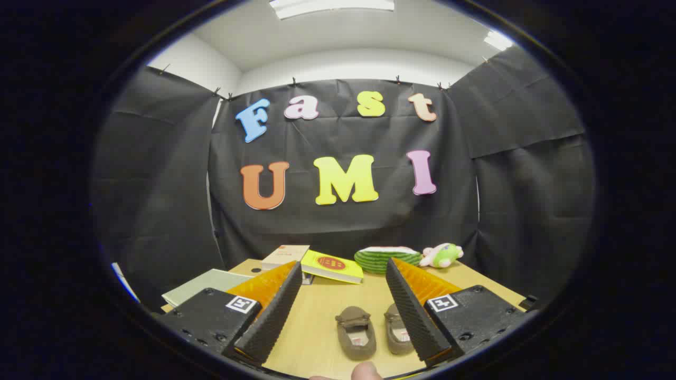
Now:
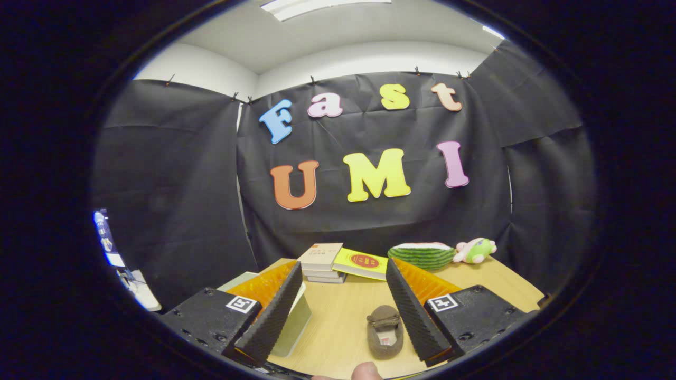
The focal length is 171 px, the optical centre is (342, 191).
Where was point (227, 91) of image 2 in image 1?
[211, 85]
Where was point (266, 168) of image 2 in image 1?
[237, 166]
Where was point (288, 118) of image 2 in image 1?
[264, 118]
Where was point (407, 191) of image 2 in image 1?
[375, 196]
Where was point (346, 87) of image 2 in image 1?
[325, 91]
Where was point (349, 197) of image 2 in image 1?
[317, 200]
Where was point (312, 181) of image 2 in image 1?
[282, 182]
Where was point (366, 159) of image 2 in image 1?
[336, 163]
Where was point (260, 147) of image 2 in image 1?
[233, 145]
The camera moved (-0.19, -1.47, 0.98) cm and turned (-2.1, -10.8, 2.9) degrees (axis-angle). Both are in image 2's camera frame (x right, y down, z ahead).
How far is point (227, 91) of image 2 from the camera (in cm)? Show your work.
In image 1: (211, 85)
Lens distortion: too large to triangulate
Depth ≈ 101.7 cm
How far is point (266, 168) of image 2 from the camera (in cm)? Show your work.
In image 1: (237, 166)
Lens distortion: too large to triangulate
Depth ≈ 105.7 cm
